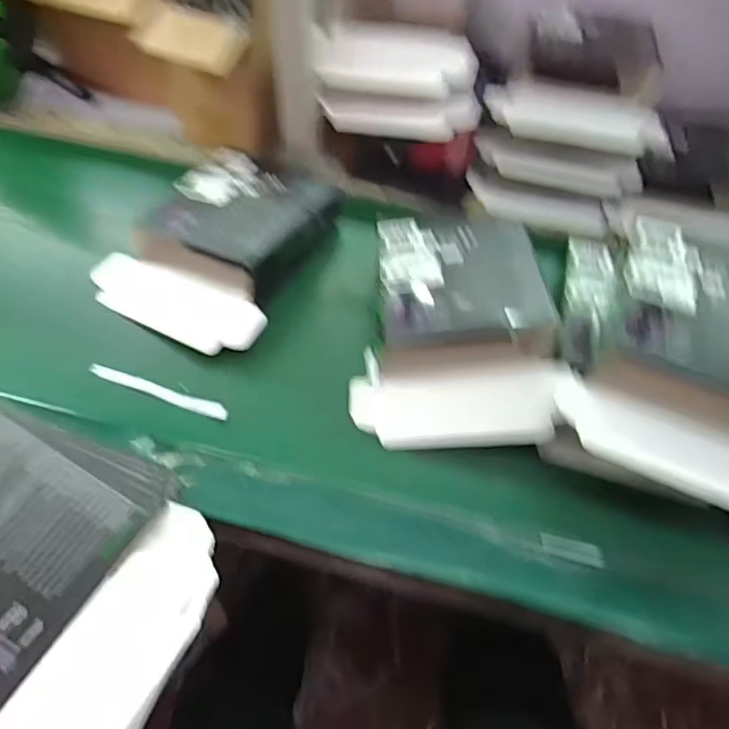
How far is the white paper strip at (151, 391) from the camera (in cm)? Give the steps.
Opposite edges: (89, 369), (228, 415)
True size ≈ 13.7 cm
Apparent size = √((228 − 89)² + (415 − 369)²) = 146 px
Focal length ≈ 540 px
Depth = focal length × true size ÷ apparent size = 540 × 13.7 ÷ 146 = 50.7 cm
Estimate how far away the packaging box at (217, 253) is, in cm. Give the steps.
Opposite edges: (293, 171), (178, 343)
True size ≈ 22.7 cm
Apparent size = √((293 − 178)² + (343 − 171)²) = 207 px
Depth = focal length × true size ÷ apparent size = 540 × 22.7 ÷ 207 = 59.2 cm
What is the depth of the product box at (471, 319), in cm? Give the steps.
Opposite edges: (458, 218), (458, 447)
True size ≈ 22.5 cm
Apparent size = 447 − 218 = 229 px
Depth = focal length × true size ÷ apparent size = 540 × 22.5 ÷ 229 = 53.1 cm
